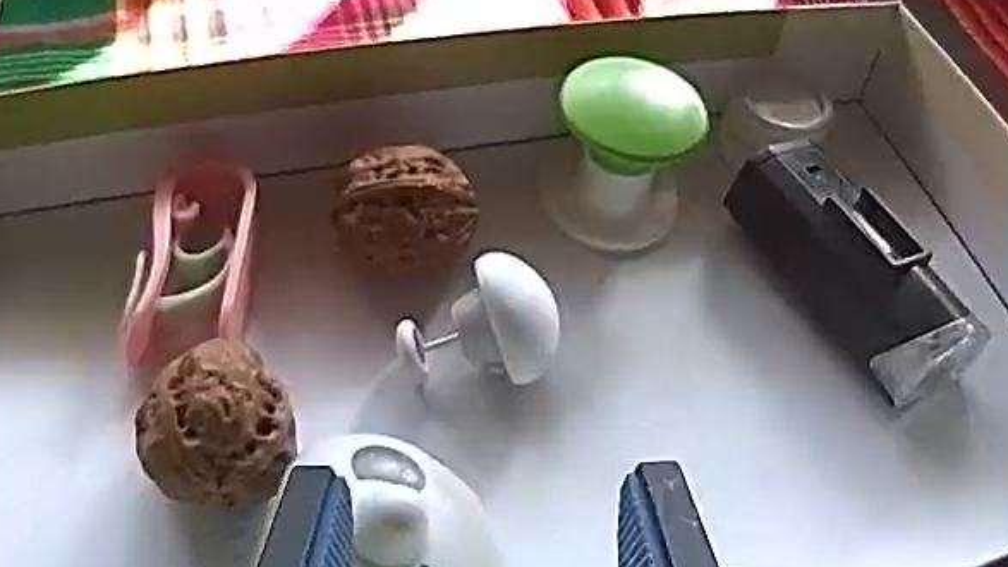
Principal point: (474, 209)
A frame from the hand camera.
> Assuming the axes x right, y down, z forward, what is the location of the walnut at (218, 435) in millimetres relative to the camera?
(-44, 35, 170)
